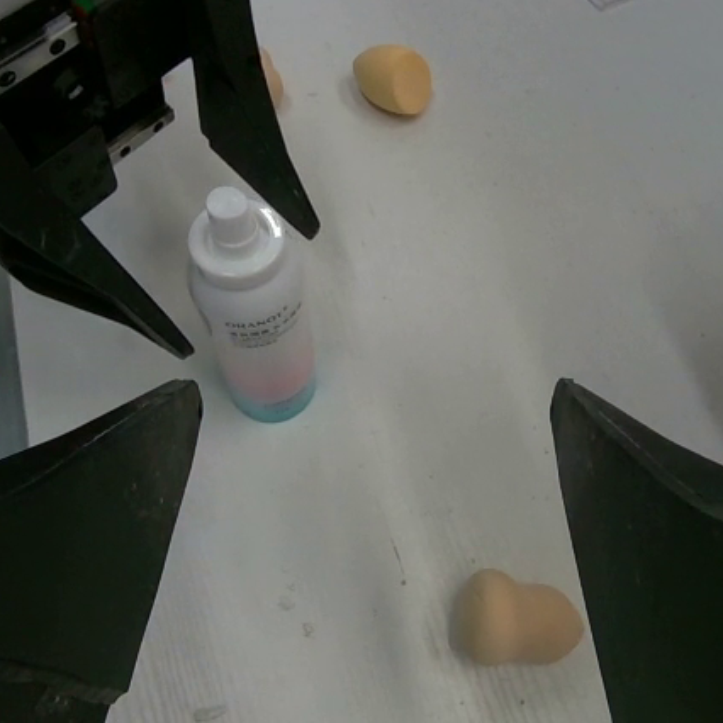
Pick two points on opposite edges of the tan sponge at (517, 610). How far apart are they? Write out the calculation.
True size ≈ 3.4 cm
Opposite edges: (517, 581), (517, 664)
Size in pixels = 664 − 581 = 83 px
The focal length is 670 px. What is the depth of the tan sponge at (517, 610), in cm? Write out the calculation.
Depth = focal length × true size ÷ size in pixels = 670 × 3.4 ÷ 83 = 27.4 cm
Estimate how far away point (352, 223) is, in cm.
40.4
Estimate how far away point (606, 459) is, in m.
0.112
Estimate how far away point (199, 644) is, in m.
0.294
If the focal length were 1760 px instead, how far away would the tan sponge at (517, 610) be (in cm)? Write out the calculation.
Depth = focal length × true size ÷ size in pixels = 1760 × 3.4 ÷ 83 = 72.1 cm
